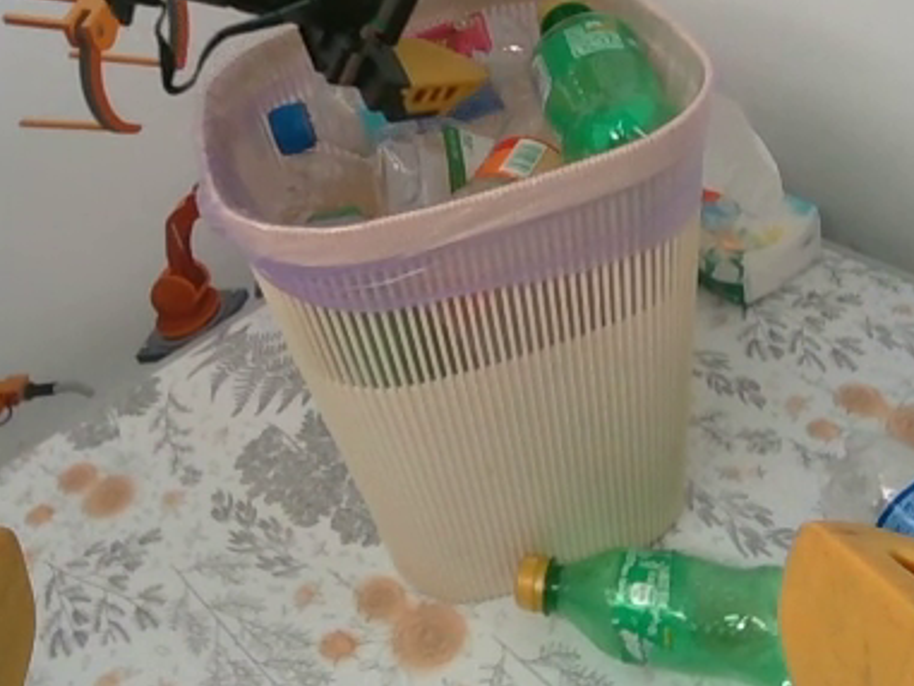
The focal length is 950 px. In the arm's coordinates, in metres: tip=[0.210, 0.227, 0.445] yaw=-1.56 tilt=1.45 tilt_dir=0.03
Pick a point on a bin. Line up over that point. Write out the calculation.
Bin: at (471, 375)
Spot straight below the gripper: below the picture
Error right in the picture ≈ -0.013 m
Error up in the picture ≈ 0.285 m
Picture right, in the arm's axes = (cos(yaw), sin(yaw)) = (cos(-1.56), sin(-1.56)) = (0.011, -1.000)
Picture up, in the arm's axes = (-sin(yaw), cos(yaw)) = (1.000, 0.011)
Move = error right * picture right + error up * picture up = -0.013 * (0.011, -1.000) + 0.285 * (1.000, 0.011) = (0.285, 0.016) m
New position = tip + move = (0.210, 0.227) + (0.285, 0.016) = (0.495, 0.243) m
Length of the move = sqrt(0.285^2 + 0.016^2) = 0.285 m
Lined up already (within 0.02 m)? 0.285 >= 0.02, so no
